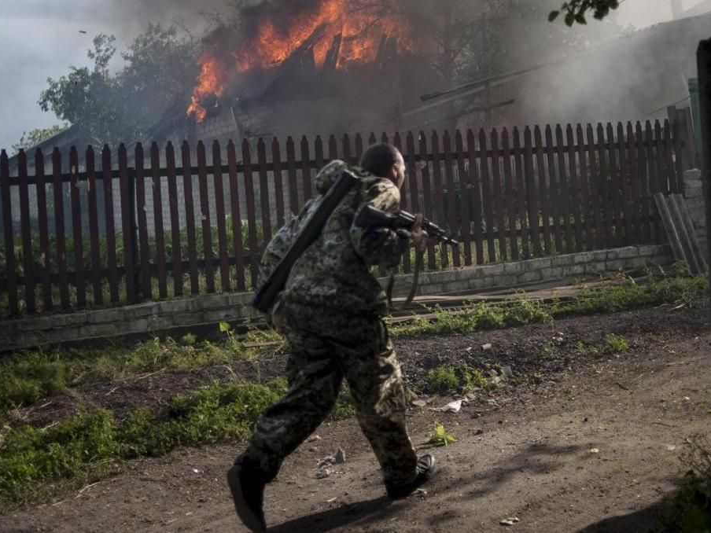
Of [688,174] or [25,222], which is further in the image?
[688,174]

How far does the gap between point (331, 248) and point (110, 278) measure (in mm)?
5431

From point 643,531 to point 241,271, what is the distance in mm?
6389

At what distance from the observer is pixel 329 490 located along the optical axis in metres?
4.60

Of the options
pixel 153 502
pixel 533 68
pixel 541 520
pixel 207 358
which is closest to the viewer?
pixel 541 520

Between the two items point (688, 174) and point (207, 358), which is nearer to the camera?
point (207, 358)

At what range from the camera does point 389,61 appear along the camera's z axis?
21583 millimetres

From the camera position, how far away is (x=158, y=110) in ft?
102

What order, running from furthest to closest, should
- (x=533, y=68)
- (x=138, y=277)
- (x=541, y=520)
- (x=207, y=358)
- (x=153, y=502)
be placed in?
(x=533, y=68)
(x=138, y=277)
(x=207, y=358)
(x=153, y=502)
(x=541, y=520)

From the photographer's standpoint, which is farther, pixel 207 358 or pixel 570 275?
pixel 570 275

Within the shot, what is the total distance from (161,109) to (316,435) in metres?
27.1

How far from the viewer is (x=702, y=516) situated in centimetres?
299

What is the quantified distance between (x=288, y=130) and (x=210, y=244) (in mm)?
12213

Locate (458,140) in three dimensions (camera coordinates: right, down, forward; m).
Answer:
(1.32, -1.63, 10.60)

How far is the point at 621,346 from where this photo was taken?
721 cm

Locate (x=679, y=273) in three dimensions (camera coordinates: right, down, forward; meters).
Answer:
(4.17, 0.10, 10.65)

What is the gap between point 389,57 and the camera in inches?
848

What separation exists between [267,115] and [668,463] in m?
17.7

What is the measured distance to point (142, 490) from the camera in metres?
4.93

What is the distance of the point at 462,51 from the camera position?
916 inches

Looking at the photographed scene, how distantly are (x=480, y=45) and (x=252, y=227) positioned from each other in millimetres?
15827

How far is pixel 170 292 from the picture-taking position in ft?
29.6

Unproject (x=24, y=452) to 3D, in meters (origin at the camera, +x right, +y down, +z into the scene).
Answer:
(-2.20, 1.24, 5.38)
